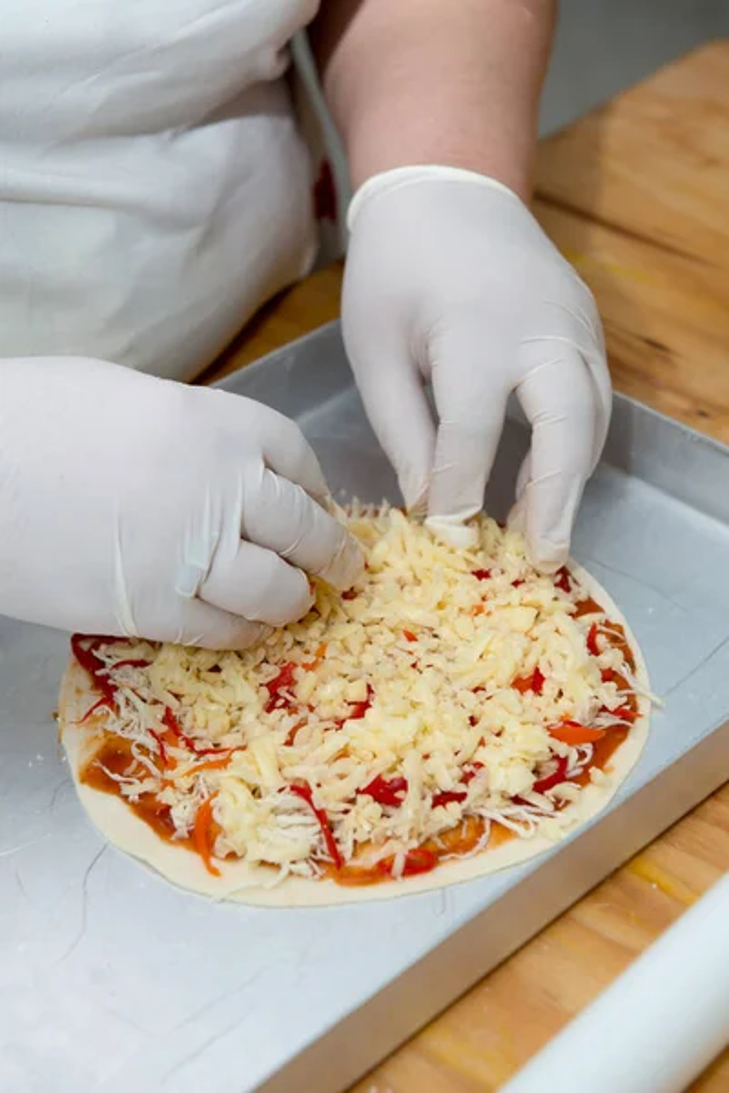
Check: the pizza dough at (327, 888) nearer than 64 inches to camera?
yes
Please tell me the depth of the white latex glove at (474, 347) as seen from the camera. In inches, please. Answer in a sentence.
The distance between the lens and the white latex glove at (474, 347) is 30.5 inches.
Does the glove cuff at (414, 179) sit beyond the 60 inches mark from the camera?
no
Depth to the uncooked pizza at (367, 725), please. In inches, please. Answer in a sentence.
The estimated depth of the uncooked pizza at (367, 725) from the camera is 28.6 inches.
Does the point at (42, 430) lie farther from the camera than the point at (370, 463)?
no
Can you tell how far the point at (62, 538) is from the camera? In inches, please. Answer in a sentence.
The distance between the lens and the point at (62, 538) is 27.0 inches.
